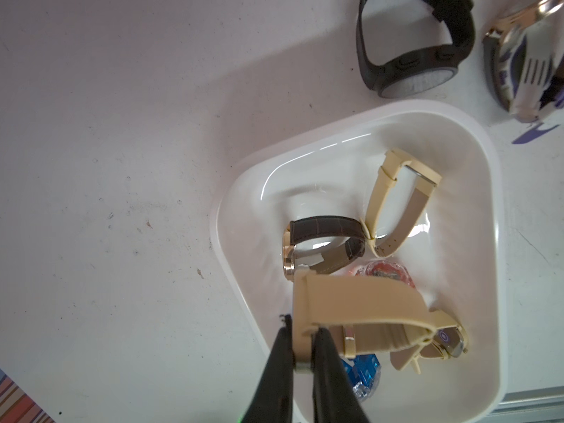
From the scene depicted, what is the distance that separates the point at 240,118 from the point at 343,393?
0.556ft

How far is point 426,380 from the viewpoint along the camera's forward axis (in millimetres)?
207

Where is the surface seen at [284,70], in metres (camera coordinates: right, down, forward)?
(0.003, -0.092, 0.164)

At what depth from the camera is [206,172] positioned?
7.94 inches

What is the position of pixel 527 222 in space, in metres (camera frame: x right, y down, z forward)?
(0.203, 0.009, 0.178)

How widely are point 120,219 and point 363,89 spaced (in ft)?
0.766

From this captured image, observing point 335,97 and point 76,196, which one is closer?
point 335,97

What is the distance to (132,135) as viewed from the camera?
0.200 metres

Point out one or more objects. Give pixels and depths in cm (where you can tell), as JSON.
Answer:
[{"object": "storage box", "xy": [489, 176], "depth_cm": 11.5}, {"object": "beige-strapped watch", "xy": [357, 304]}]

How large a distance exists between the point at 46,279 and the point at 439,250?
39.4cm

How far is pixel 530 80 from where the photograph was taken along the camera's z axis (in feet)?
0.425

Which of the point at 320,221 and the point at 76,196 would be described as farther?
the point at 76,196

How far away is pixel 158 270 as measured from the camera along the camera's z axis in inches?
9.77

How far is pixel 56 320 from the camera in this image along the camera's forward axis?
0.968 ft

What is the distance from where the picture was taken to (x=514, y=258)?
7.51 inches

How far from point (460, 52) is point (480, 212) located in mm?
85

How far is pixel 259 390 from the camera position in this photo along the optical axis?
0.216ft

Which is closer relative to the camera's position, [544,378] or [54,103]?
[54,103]
